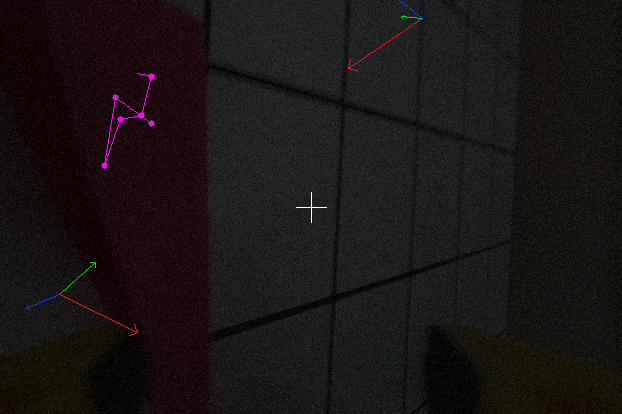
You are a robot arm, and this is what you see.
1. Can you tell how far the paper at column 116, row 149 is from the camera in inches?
5.9 in
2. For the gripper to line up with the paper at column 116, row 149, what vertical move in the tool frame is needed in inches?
Up by 0.4 in
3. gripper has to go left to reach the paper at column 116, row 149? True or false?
True
